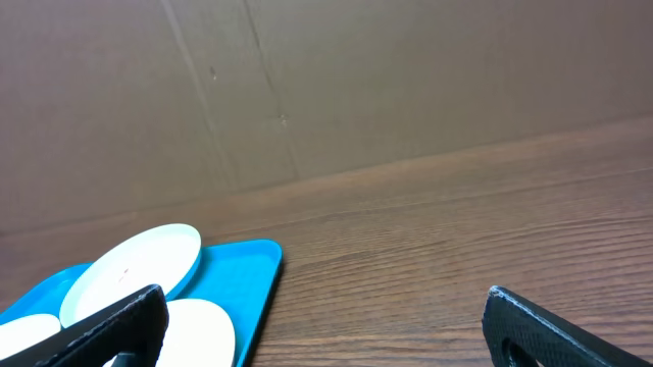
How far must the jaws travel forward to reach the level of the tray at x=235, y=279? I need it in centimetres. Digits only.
25.9

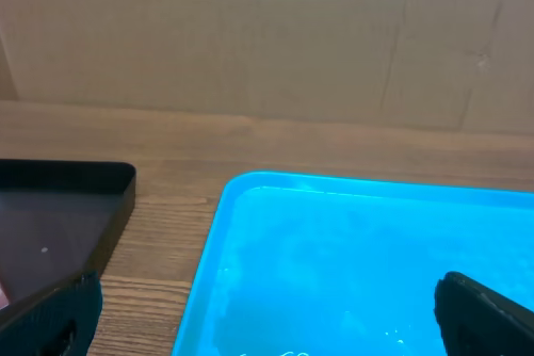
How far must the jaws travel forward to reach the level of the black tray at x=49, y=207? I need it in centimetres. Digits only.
23.8

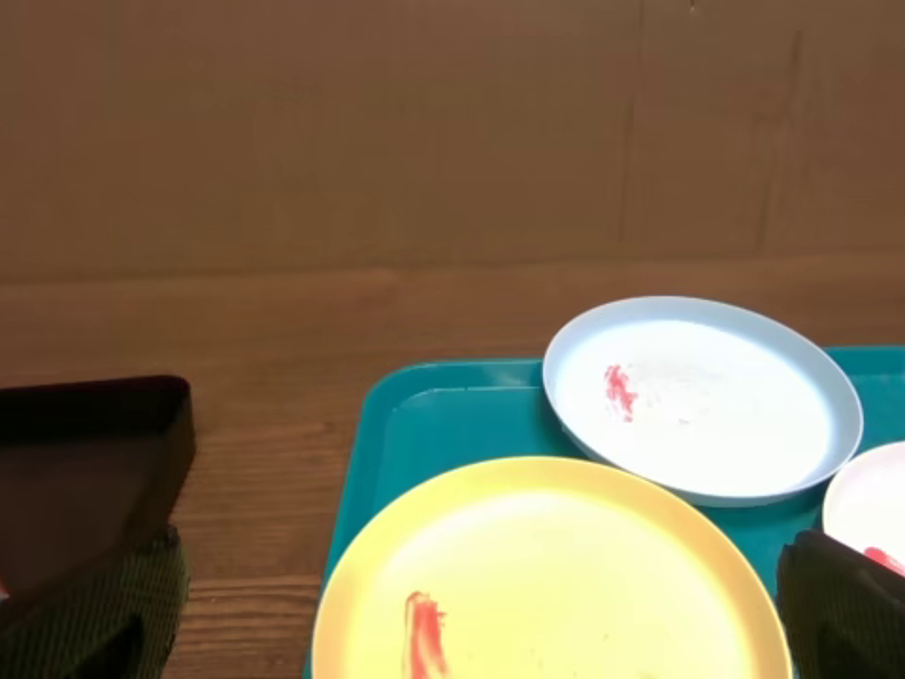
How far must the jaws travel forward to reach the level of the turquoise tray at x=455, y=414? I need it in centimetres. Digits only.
26.5

